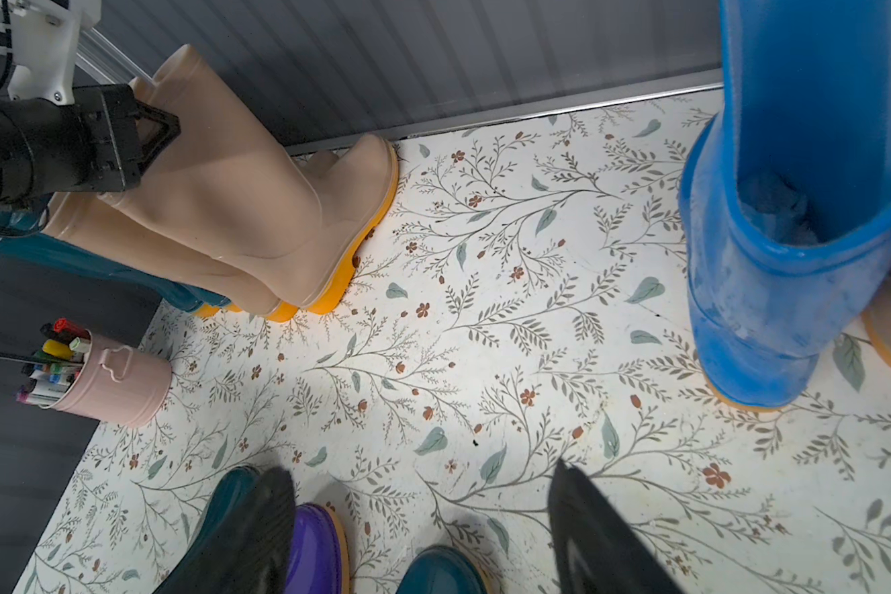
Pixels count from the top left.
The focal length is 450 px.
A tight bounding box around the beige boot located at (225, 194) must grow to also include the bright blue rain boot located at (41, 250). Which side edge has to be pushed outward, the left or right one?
left
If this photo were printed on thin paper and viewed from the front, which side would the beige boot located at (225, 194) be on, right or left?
left
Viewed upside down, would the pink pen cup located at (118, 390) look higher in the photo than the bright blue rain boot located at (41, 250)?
yes
